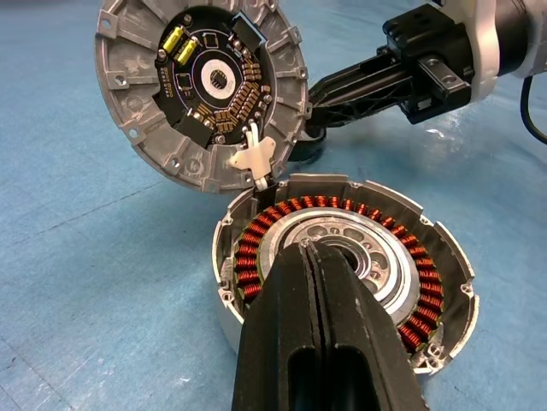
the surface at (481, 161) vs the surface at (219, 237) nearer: surface at (219, 237)
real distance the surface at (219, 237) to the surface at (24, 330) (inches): 3.1
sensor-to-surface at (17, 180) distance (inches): 6.9
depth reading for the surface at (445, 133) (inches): 10.2
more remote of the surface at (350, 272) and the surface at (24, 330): surface at (24, 330)
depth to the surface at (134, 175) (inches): 7.3
